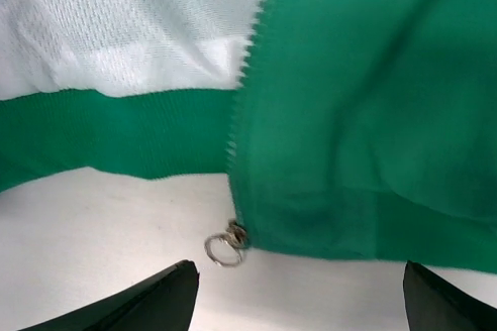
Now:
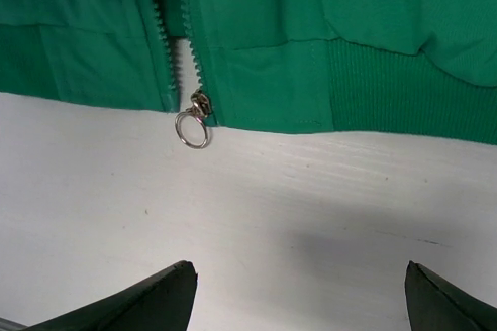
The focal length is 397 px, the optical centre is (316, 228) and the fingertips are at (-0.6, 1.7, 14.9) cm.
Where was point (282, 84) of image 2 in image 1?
[327, 221]
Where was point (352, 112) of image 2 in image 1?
[397, 248]
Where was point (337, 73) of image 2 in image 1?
[387, 218]
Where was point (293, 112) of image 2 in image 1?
[335, 243]
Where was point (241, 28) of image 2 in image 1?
[290, 177]
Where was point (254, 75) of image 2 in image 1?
[297, 210]
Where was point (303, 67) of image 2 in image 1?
[351, 209]
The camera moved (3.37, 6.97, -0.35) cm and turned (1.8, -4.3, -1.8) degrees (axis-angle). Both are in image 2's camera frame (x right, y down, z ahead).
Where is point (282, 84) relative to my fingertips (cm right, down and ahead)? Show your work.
Same point in image 1: (327, 221)
Lens distortion: small
Without the rotation = (327, 221) rotated by (-1.8, 4.3, 1.8) degrees = (357, 234)
Parallax in y = 234 - 84 = 150 px
Pixels from centre = 234 - 228 = 6 px
Depth = (focal length * move down - pixels from centre * move ahead) / parallax = (397 * 6.97 - 6 * (-0.35)) / 150 = (2767.09 - (-2.1)) / 150 = 2769.19 / 150 = 18.5 cm
Right of the camera = (x - centre x) * depth / focal length = (282 - 316) * 18.5 / 397 = -1.6 cm
Down from the camera = (y - centre y) * depth / focal length = (84 - 228) * 18.5 / 397 = -6.7 cm
Offset = (right, down, depth) - fingertips = (-1.6, -6.7, 18.5) - (-0.6, 1.7, 14.9) = (-1.0, -8.4, 3.6) cm
Would the fingertips close on that exact spot? no
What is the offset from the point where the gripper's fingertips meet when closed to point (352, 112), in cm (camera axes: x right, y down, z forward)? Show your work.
Same point in image 1: (397, 248)
Lens distortion: small
Without the rotation = (397, 248) rotated by (-1.8, 4.3, 1.8) degrees = (428, 264)
Parallax in y = 264 - 112 = 152 px
Pixels from centre = 264 - 228 = 36 px
Depth = (focal length * move down - pixels from centre * move ahead) / parallax = (397 * 6.97 - 36 * (-0.35)) / 152 = (2767.09 - (-12.6)) / 152 = 2779.69 / 152 = 18.3 cm
Right of the camera = (x - centre x) * depth / focal length = (352 - 316) * 18.3 / 397 = 1.7 cm
Down from the camera = (y - centre y) * depth / focal length = (112 - 228) * 18.3 / 397 = -5.3 cm
Offset = (right, down, depth) - fingertips = (1.7, -5.3, 18.3) - (-0.6, 1.7, 14.9) = (2.3, -7.0, 3.4) cm
Would the fingertips close on that exact spot? no
